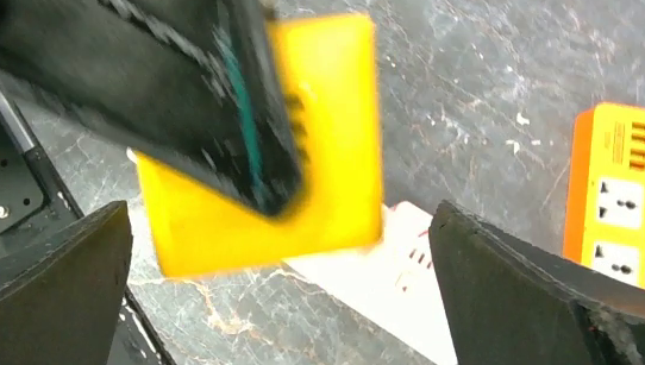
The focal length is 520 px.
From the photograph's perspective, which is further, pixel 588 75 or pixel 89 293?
pixel 588 75

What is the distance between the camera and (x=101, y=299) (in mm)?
121

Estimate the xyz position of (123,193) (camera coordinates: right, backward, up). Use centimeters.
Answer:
(-16.8, -42.4, -0.9)

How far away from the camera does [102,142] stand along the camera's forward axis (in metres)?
0.429

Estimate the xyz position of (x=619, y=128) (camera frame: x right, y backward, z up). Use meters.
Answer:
(0.233, -0.417, 0.043)

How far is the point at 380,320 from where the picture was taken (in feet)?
1.296

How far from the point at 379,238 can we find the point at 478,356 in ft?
0.115

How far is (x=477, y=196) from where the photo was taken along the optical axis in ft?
1.434

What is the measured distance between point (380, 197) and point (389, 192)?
0.306 metres

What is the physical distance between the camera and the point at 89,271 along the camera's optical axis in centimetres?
11.3

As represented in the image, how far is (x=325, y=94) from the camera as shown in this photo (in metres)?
0.118

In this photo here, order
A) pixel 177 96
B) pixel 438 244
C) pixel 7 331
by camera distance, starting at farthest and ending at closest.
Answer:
pixel 438 244 > pixel 177 96 > pixel 7 331

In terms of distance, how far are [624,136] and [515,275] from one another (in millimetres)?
380

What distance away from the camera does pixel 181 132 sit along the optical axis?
0.106 m

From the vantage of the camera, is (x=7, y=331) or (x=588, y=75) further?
(x=588, y=75)

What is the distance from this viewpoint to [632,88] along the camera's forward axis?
17.96 inches

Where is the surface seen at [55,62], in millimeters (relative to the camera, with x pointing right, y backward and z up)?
(-50, -91, 22)

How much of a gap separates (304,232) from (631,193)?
0.372 m

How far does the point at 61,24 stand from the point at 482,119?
40.2 cm

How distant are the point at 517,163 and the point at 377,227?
1.132 feet

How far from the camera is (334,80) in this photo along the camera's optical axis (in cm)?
11.7

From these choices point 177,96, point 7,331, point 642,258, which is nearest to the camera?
point 7,331

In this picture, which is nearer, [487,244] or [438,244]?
[487,244]
